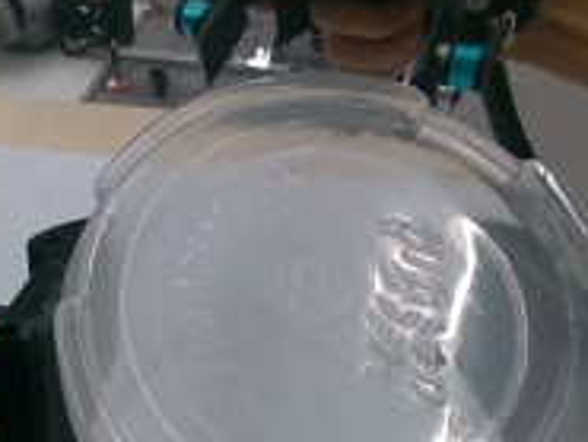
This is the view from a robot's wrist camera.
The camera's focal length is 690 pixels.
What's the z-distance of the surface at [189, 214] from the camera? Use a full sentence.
Measured from the camera, the surface at [189, 214] is 9.4 centimetres away.
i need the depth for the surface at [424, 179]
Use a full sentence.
The depth of the surface at [424, 179] is 9.9 centimetres.
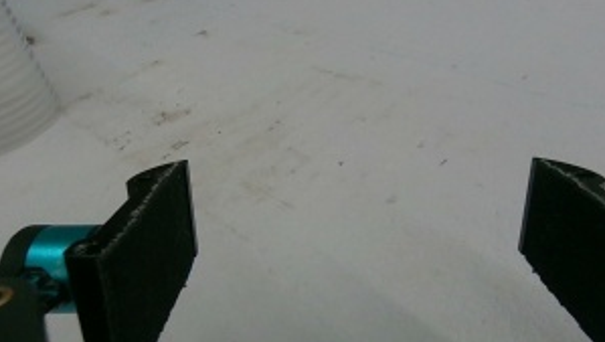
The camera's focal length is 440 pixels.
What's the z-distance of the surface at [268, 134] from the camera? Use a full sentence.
Measured from the camera, the surface at [268, 134] is 21.8 centimetres away.
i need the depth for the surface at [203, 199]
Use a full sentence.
The depth of the surface at [203, 199] is 18.7 centimetres.
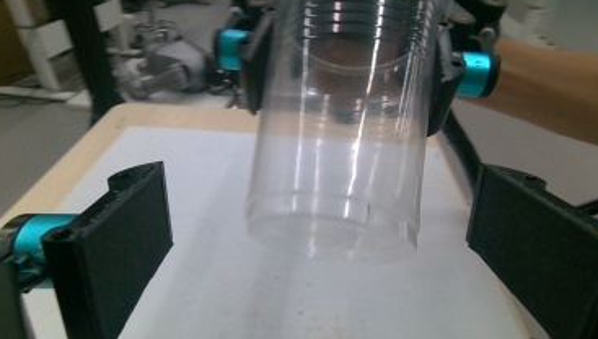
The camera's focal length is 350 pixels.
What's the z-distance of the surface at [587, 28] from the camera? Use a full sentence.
Measured from the camera, the surface at [587, 28] is 307.0 centimetres away.
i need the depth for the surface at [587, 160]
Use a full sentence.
The depth of the surface at [587, 160] is 162.2 centimetres.
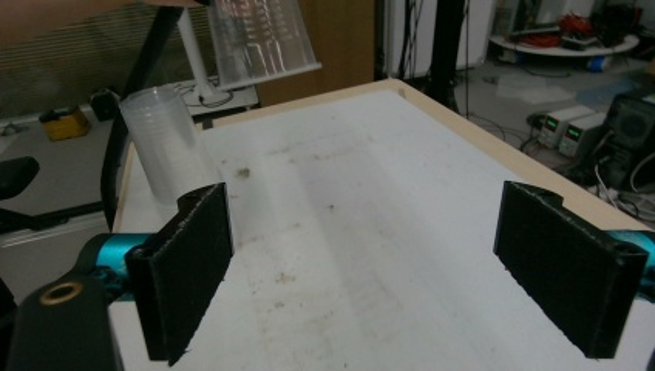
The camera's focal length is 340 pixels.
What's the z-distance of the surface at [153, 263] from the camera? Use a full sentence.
Measured from the camera, the surface at [153, 263] is 6.0 centimetres away.
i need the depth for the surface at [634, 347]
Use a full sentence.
The depth of the surface at [634, 347] is 25.7 centimetres.
